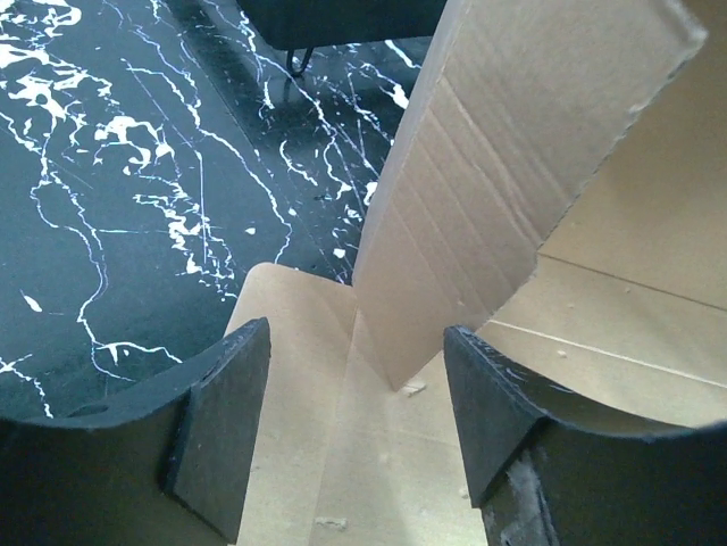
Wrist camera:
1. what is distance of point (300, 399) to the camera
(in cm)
19.5 cm
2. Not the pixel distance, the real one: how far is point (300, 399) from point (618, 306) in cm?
20.6 cm
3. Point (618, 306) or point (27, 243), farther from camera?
point (618, 306)
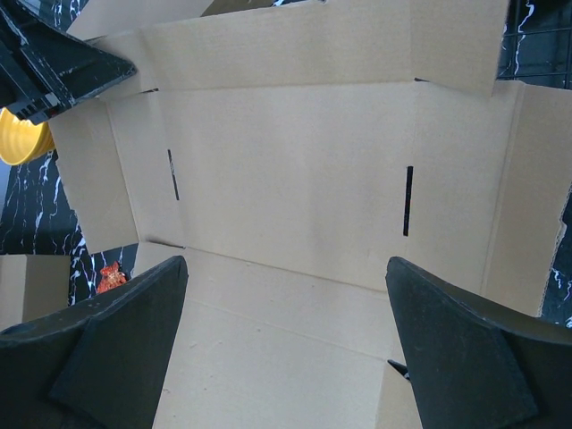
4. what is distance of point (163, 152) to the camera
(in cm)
37.8 cm
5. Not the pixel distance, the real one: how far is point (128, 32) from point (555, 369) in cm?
38.2 cm
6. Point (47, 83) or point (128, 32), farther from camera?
point (128, 32)
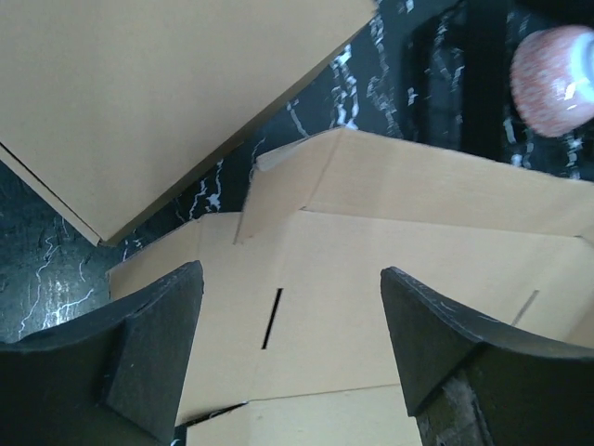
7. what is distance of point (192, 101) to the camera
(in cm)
22.5 cm
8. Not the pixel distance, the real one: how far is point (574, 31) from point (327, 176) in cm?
34.2 cm
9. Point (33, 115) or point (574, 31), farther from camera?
point (574, 31)
